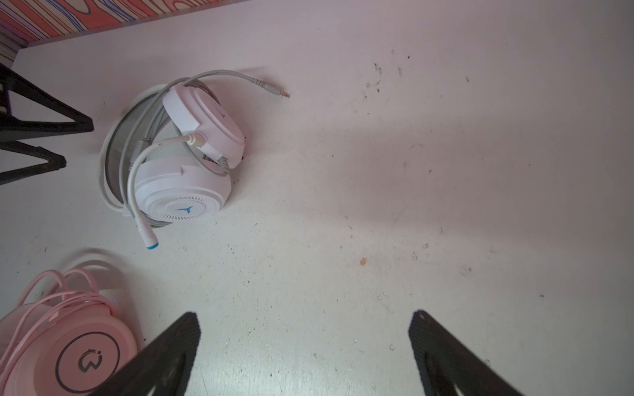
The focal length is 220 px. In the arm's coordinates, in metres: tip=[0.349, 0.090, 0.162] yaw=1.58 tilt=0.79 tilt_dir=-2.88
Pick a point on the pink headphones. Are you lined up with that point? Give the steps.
Pink headphones: at (61, 342)
Spot straight below the gripper: (337, 289)
Error right in the picture ≈ -0.263 m
Error up in the picture ≈ -0.043 m
Picture right, in the arm's axes = (cos(yaw), sin(yaw)) = (cos(1.58), sin(1.58)) = (-0.009, 1.000)
Picture up, in the arm's axes = (-sin(yaw), cos(yaw)) = (-1.000, -0.009)
Move = error right * picture right + error up * picture up = -0.263 * (-0.009, 1.000) + (-0.043) * (-1.000, -0.009) = (0.045, -0.263) m
Goal = tip + move = (0.349, 0.090) + (0.045, -0.263) = (0.394, -0.173) m
Length of the move = sqrt(0.045^2 + (-0.263)^2) = 0.267 m
Lined up (within 0.02 m)? 0.267 >= 0.02, so no
